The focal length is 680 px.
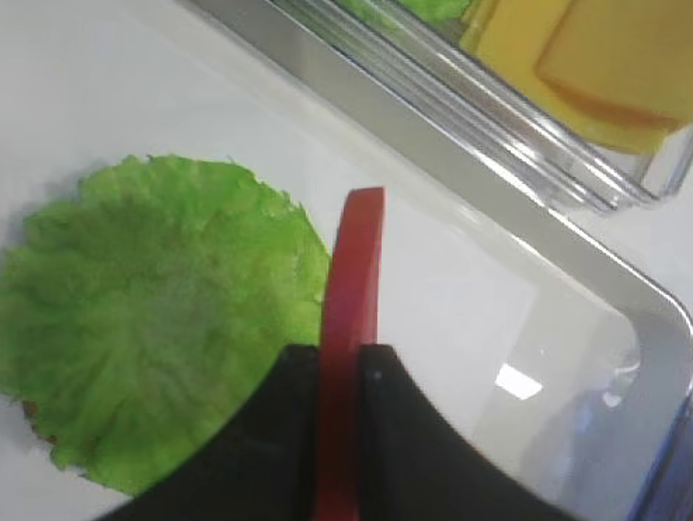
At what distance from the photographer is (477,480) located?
0.245 ft

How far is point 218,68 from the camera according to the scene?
26.9 cm

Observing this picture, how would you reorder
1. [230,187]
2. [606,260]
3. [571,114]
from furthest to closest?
[606,260] → [571,114] → [230,187]

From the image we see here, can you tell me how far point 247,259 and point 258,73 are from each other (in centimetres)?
8.0

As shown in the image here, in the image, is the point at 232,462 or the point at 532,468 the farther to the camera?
the point at 532,468

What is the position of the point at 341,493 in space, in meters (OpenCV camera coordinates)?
(-0.001, 0.037, 0.110)

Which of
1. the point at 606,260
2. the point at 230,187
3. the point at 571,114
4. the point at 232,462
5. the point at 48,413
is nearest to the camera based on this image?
the point at 232,462

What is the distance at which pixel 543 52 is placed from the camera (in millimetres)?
269

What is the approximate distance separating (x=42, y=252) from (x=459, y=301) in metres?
0.16

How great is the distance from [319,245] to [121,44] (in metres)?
0.11

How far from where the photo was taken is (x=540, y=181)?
27.1 centimetres

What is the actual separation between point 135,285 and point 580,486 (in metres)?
0.20

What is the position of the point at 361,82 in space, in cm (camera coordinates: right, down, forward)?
(0.6, -7.0, 26.7)

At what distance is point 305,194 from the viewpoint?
10.83 inches

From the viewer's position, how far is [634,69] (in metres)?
0.26

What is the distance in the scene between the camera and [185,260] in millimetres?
241

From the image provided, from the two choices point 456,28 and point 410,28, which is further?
point 456,28

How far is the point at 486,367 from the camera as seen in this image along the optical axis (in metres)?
0.29

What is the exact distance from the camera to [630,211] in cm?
32.0

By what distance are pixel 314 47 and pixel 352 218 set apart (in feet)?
0.51

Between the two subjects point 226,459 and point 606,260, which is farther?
point 606,260

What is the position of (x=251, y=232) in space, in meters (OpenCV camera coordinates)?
(-0.034, -0.010, 0.245)

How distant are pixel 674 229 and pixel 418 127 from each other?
0.464ft
